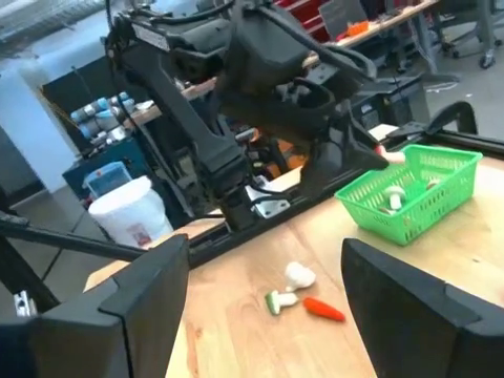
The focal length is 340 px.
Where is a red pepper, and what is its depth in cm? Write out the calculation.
Location: (315, 306)
Opposite edges: (303, 303), (345, 316)
Apparent size = √((345 − 303)² + (316 − 303)²) = 44 px
Physical size ≈ 4.9 cm
Distance = focal length × physical size ÷ apparent size = 340 × 4.9 ÷ 44 = 37.9 cm
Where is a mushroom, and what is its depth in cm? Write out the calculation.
Location: (278, 299)
Opposite edges: (268, 307), (290, 293)
Apparent size = √((290 − 268)² + (307 − 293)²) = 26 px
Physical size ≈ 3.2 cm
Distance = focal length × physical size ÷ apparent size = 340 × 3.2 ÷ 26 = 41.8 cm
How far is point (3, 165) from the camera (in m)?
4.348
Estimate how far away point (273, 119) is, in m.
0.371
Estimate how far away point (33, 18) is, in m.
3.636
